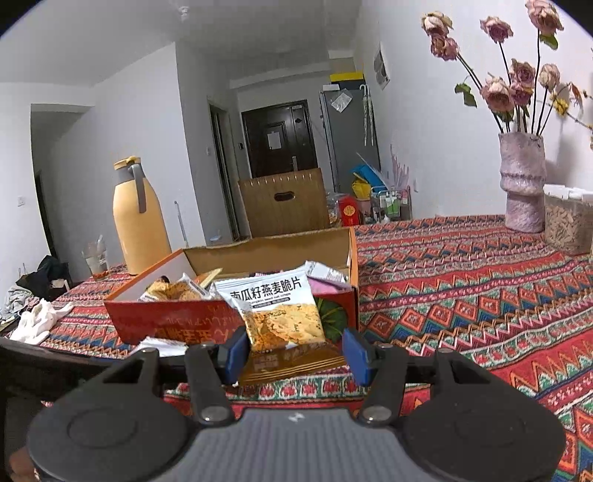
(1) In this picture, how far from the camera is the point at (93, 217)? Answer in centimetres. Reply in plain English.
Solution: The distance from the camera to the point at (93, 217) is 286.0 cm.
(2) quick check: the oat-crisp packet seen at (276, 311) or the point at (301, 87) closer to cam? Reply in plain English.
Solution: Comparing how far the oat-crisp packet seen at (276, 311) and the point at (301, 87) are from the camera, the nearer is the oat-crisp packet seen at (276, 311).
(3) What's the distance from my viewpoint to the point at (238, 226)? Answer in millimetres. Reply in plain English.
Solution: The distance between the lens and the point at (238, 226) is 4028 mm.
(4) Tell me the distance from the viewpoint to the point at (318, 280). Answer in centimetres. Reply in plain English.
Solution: The point at (318, 280) lies at roughly 30.5 cm from the camera.
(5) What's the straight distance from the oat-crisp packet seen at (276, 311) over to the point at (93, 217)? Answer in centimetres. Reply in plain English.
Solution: The estimated distance from the point at (93, 217) to the oat-crisp packet seen at (276, 311) is 386.2 cm.
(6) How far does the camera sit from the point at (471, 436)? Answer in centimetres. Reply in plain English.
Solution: From the viewpoint of this photo, the point at (471, 436) is 4.0 cm away.
